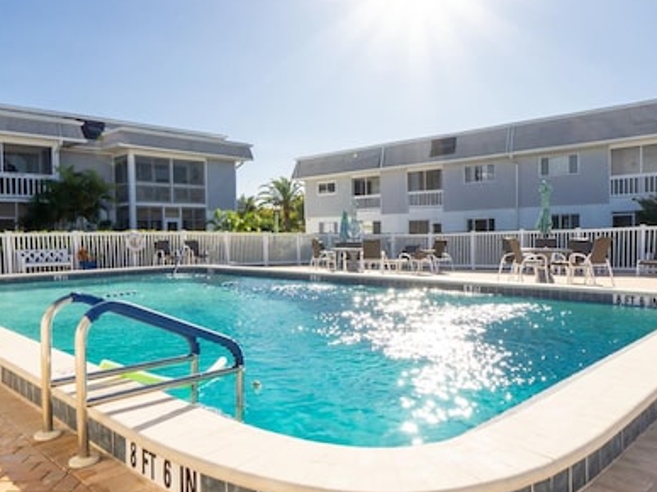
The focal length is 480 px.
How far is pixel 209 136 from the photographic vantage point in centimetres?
2586

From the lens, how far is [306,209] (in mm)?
28715

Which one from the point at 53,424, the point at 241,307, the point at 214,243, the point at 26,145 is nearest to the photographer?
the point at 53,424

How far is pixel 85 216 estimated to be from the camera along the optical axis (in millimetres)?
18602

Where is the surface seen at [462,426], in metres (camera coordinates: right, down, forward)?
(0.99, 1.32, 3.56)

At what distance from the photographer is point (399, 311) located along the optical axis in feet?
25.6

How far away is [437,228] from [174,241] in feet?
41.2

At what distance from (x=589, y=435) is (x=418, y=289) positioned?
7886 mm

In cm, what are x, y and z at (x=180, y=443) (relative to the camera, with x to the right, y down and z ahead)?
(-61, 81, 203)

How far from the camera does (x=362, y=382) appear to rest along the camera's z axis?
4.50m

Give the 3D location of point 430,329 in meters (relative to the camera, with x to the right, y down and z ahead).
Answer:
(1.36, 1.11, 6.41)

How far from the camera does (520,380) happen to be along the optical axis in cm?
445

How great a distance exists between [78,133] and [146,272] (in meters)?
9.69

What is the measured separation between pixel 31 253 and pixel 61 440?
1219 centimetres

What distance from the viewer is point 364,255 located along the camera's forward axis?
14092mm

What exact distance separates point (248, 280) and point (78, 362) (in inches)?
398

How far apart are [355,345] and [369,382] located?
1.27m

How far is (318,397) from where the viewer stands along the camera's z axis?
4.24m

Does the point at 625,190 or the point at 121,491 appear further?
the point at 625,190

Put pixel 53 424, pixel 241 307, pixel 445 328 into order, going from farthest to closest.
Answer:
pixel 241 307, pixel 445 328, pixel 53 424

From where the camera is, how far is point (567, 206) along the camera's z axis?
18917mm

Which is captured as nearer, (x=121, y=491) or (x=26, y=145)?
(x=121, y=491)

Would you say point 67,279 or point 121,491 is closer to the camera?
point 121,491
